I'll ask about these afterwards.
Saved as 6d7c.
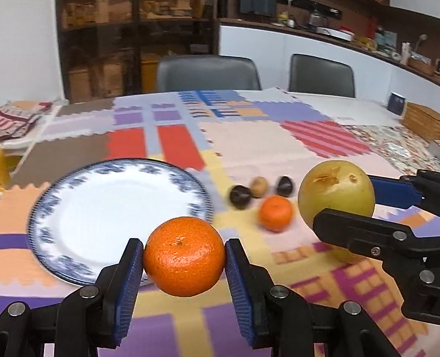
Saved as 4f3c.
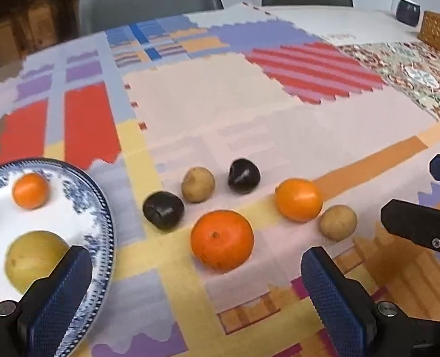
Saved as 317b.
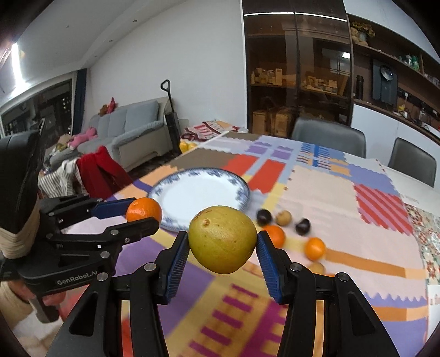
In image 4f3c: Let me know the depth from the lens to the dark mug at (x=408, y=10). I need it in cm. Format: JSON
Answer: {"answer_cm": 70.1}
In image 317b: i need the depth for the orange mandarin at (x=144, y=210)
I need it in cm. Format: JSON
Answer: {"answer_cm": 15.9}
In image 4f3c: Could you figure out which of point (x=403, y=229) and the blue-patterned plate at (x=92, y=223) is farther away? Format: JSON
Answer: {"answer": "blue-patterned plate at (x=92, y=223)"}
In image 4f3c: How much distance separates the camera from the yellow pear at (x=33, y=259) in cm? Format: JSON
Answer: {"answer_cm": 14.2}
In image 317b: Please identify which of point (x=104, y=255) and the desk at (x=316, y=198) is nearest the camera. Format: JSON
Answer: {"answer": "point (x=104, y=255)"}
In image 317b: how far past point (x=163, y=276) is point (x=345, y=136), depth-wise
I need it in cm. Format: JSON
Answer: {"answer_cm": 51.9}
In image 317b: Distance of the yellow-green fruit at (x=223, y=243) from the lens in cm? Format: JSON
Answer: {"answer_cm": 9.7}
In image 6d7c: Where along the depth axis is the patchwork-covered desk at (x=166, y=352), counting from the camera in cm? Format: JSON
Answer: {"answer_cm": 15.8}
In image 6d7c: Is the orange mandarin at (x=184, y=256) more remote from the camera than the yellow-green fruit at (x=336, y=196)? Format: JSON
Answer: {"answer": false}
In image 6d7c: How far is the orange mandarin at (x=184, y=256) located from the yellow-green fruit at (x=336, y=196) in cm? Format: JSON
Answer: {"answer_cm": 8.8}
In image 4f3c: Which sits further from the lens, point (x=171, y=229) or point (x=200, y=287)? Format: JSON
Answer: {"answer": "point (x=171, y=229)"}
